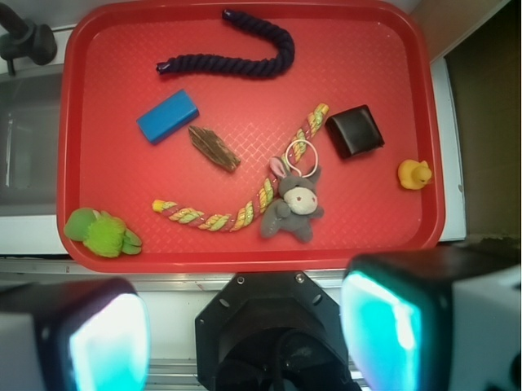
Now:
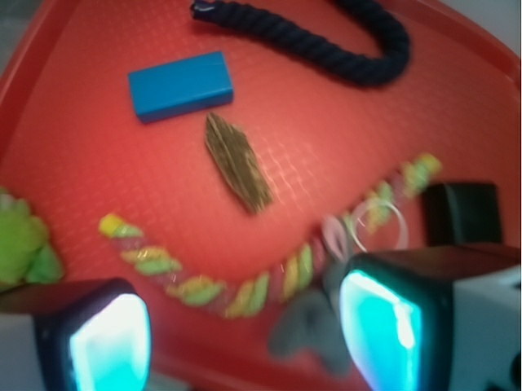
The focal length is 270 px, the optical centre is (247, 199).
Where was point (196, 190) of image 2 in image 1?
[197, 170]
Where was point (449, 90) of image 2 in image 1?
[328, 57]
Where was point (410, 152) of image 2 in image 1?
[312, 105]
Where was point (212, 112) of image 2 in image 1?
[190, 124]
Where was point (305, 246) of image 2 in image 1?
[266, 179]
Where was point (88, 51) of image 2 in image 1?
[105, 114]
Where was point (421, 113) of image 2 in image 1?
[312, 79]
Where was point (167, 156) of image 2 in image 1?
[174, 158]
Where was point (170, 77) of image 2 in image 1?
[160, 114]
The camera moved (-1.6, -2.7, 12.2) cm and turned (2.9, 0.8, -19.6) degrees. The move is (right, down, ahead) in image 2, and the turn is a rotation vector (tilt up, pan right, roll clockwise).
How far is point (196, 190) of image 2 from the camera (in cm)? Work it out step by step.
Match in image 1: (197, 170)
Lens distortion: small
With the camera's turn undone = (197, 170) rotated by (-2.9, -0.8, 19.6) degrees = (204, 168)
Parallax in y = 168 - 190 = -22 px
Pixels from centre = 168 - 199 = -31 px
Depth = (focal length × move down - pixels from centre × move ahead) / parallax = (270 × (-2.7) - (-31) × 12.2) / (-22) = (-729 - (-378.2)) / (-22) = -350.8 / (-22) = 15.9 cm
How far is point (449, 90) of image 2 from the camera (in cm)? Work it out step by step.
Match in image 1: (328, 57)
Lens distortion: too large to triangulate
Depth by eye ≈ 18.7 cm
